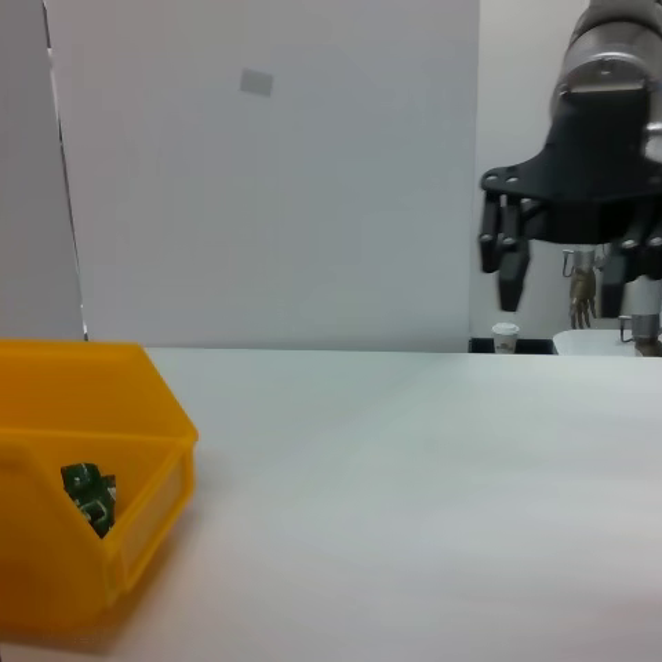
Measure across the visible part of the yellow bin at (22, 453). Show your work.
Physical span ~ 17.6 cm
Endpoints: (18, 629), (25, 342)
Apparent span = sqrt((25 - 18)**2 + (629 - 342)**2) = 287 px
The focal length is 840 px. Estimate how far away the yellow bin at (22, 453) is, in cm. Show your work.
Depth = focal length * physical span / apparent span = 840 * 17.6 / 287 = 51.5 cm
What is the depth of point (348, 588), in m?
0.475
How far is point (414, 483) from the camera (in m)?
0.587
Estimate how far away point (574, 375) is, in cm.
76.2
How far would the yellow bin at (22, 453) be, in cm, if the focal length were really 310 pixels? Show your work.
Depth = focal length * physical span / apparent span = 310 * 17.6 / 287 = 19.0 cm
